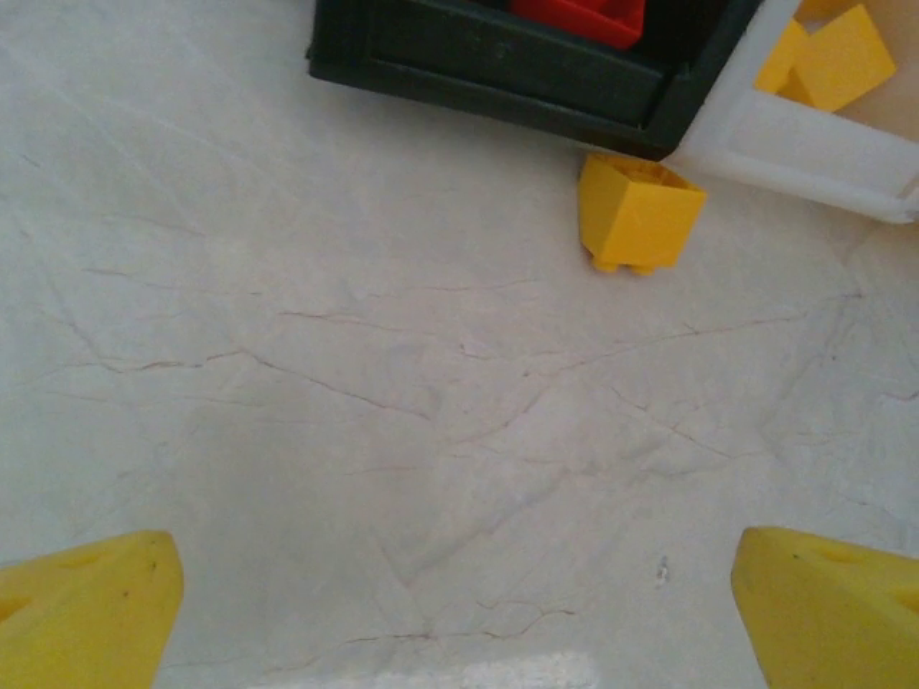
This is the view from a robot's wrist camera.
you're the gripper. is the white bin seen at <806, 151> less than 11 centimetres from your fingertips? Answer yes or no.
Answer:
no
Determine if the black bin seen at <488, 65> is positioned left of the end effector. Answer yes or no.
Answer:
no
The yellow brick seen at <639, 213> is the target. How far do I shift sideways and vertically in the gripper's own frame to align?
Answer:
6.2 centimetres to the right, then 3.0 centimetres up
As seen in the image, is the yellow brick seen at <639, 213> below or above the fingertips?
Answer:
above
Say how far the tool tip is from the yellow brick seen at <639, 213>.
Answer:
approximately 13.7 centimetres
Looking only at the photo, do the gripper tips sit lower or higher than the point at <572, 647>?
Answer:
higher
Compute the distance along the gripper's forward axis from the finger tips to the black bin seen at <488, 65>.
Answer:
approximately 11.3 centimetres
